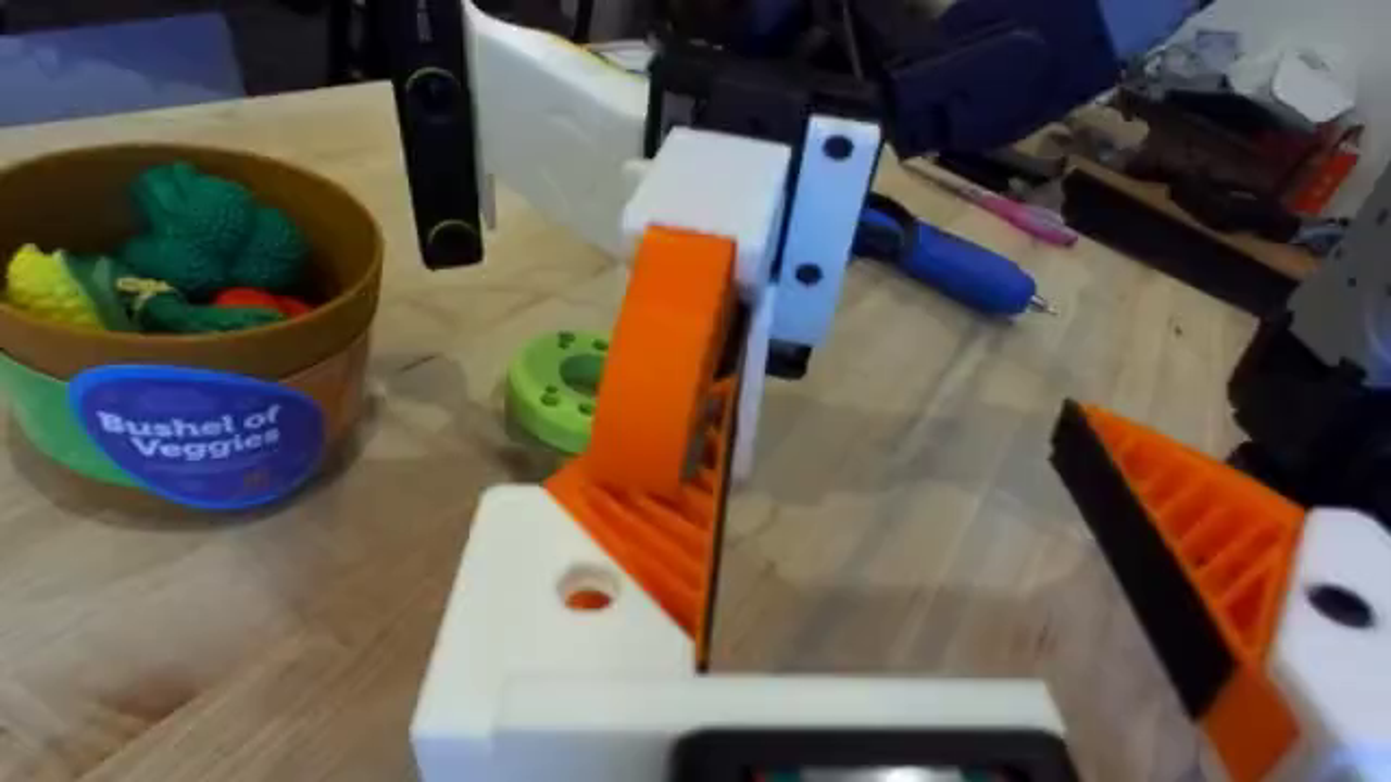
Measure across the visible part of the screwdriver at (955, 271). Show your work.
Physical size ≈ 4.5 cm
Opposite edges: (945, 293), (969, 242)
Size in the image = sqrt((969 - 945)^2 + (293 - 242)^2) = 56 px
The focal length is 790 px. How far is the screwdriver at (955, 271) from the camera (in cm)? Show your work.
Depth = focal length * physical size / size in the image = 790 * 4.5 / 56 = 63.5 cm
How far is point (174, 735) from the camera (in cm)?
24.9
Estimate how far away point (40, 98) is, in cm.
122.0
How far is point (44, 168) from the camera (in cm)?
30.0
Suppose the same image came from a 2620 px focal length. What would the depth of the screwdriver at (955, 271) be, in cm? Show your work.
Depth = focal length * physical size / size in the image = 2620 * 4.5 / 56 = 210.5 cm
